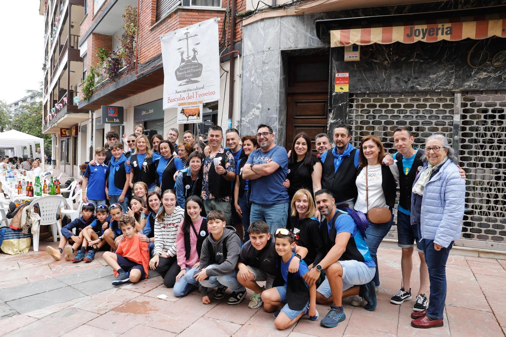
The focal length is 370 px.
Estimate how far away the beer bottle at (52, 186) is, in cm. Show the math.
Endpoints: (50, 176), (52, 195)
True size ~ 35.8 cm
Size in the image = sqrt((52 - 50)**2 + (195 - 176)**2) = 19 px
Distance from the camera = focal length * true size / size in the image = 370 * 35.8 / 19 = 697.2 cm
